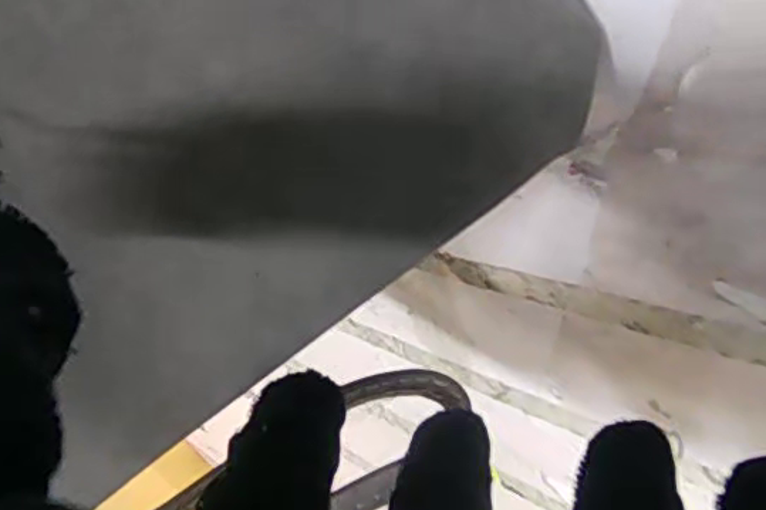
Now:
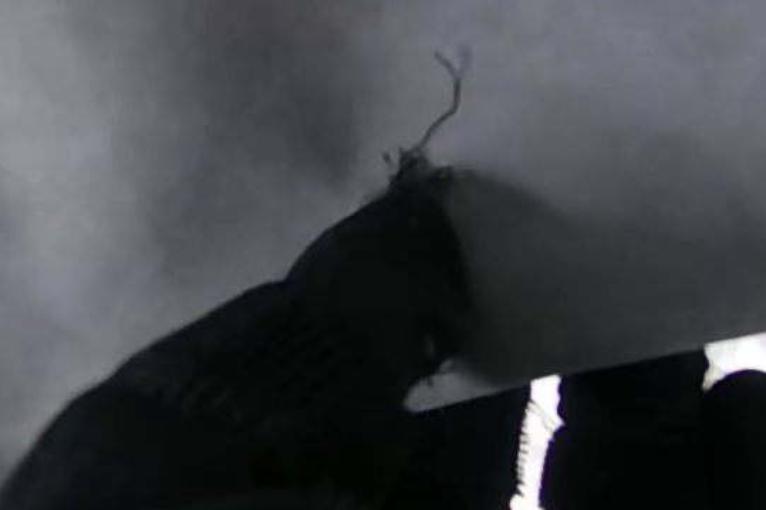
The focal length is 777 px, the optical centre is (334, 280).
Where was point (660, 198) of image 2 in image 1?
[260, 235]
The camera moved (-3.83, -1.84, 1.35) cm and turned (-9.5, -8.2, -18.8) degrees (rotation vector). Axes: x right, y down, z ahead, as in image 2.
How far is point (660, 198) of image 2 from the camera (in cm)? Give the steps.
In image 1: (260, 235)
Lens distortion: small
Without the rotation = (260, 235) rotated by (9.5, 8.2, 18.8) degrees = (410, 102)
Disparity in x = 410 - 660 = -250 px
Pixels from centre = 410 - 334 = 76 px
Depth = (focal length * move right - pixels from centre * move ahead) / disparity = (777 * (-3.83) - 76 * 1.35) / (-250) = (-2975.91 - 102.6) / (-250) = -3078.51 / (-250) = 12.3 cm
